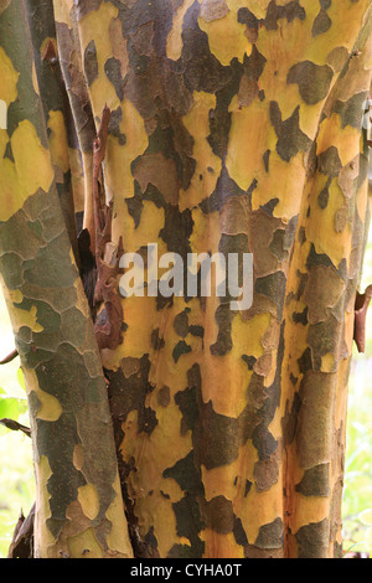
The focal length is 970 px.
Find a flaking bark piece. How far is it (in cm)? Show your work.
Position in the image: (101, 244)
Opposite edges: (106, 106), (110, 349)
Size in pixels = √((110 - 106)² + (349 - 106)²) = 243 px
Actual size ≈ 22.0 cm
Distance = focal length · actual size / size in pixels = 970 · 22.0 / 243 = 87.8 cm
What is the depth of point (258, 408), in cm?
86.7
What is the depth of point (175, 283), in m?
0.881
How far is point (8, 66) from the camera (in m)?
0.780
